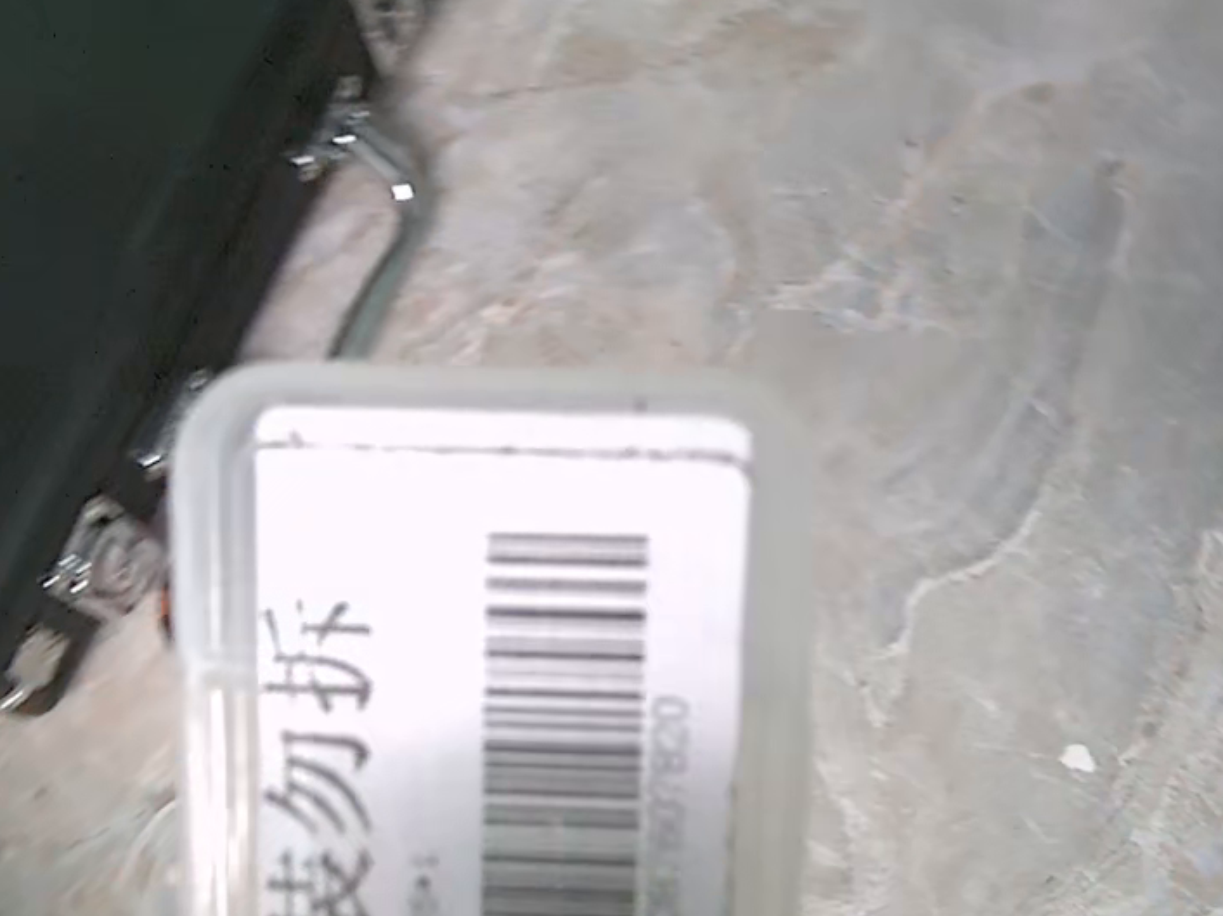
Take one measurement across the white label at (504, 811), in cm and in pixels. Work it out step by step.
Real size ≈ 3.2 cm
Edge pixels: (259, 804), (728, 818)
Apparent size = sqrt((728 - 259)^2 + (818 - 804)^2) = 469 px
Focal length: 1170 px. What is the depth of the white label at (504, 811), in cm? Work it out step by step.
Distance from the camera = focal length * real size / apparent size = 1170 * 3.2 / 469 = 8.0 cm
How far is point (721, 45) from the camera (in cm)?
41.4
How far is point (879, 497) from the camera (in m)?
0.364
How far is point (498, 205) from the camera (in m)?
0.407
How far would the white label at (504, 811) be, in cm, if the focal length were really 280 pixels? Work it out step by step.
Distance from the camera = focal length * real size / apparent size = 280 * 3.2 / 469 = 1.9 cm
